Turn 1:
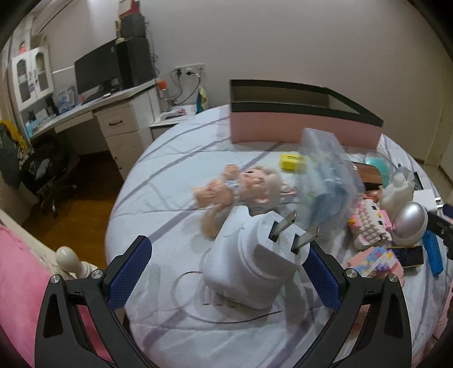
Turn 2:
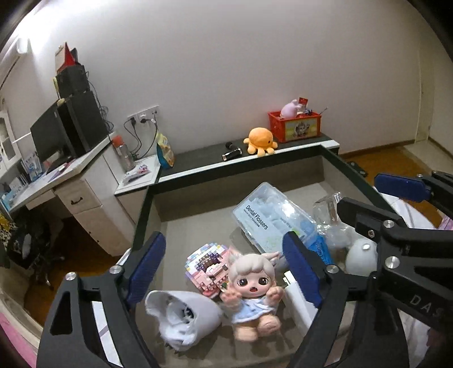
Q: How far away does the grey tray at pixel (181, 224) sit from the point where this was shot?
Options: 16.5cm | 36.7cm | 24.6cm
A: 24.6cm
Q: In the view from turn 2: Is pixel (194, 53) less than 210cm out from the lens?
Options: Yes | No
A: Yes
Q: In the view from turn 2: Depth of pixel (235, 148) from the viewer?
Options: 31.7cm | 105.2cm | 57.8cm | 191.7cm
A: 105.2cm
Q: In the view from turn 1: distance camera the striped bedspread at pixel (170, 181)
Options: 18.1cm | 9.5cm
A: 18.1cm
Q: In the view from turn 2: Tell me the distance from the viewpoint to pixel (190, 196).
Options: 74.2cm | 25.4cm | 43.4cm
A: 25.4cm
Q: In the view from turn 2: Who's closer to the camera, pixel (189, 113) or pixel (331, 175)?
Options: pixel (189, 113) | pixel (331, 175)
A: pixel (331, 175)
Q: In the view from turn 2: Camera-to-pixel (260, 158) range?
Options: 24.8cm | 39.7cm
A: 24.8cm
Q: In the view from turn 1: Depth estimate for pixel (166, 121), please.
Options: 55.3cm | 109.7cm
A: 109.7cm
